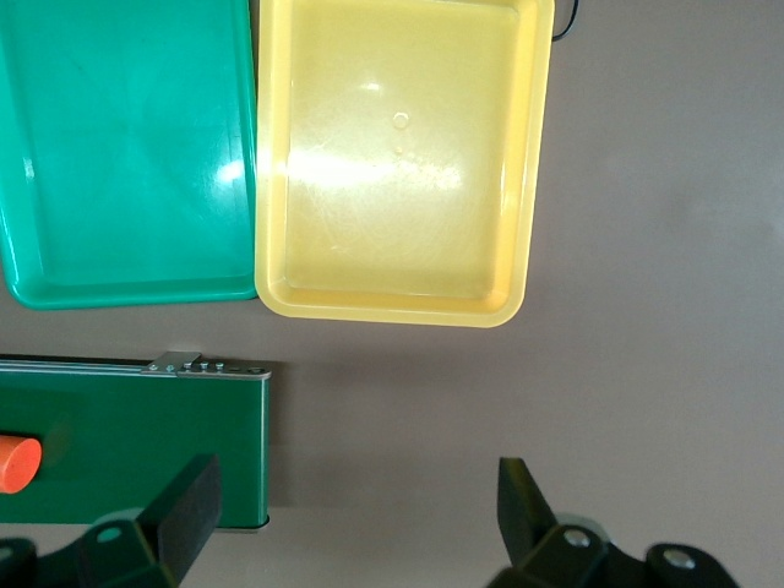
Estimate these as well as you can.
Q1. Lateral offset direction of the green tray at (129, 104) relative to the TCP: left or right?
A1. I'm going with left.

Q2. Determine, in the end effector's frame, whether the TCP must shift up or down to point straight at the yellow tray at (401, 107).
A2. In the gripper frame, pointing straight at the yellow tray at (401, 107) requires the gripper to move up.

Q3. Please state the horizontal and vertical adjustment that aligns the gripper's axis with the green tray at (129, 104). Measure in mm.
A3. The sideways and vertical offset from the gripper's axis to the green tray at (129, 104) is 242 millimetres left and 209 millimetres up.

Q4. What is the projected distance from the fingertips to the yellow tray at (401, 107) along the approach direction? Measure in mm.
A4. Around 324 millimetres to go.

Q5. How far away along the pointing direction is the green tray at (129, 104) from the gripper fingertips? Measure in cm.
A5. 31.6 centimetres ahead.

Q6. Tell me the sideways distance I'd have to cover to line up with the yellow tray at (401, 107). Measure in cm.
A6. 2.0 centimetres right to line up with the yellow tray at (401, 107).

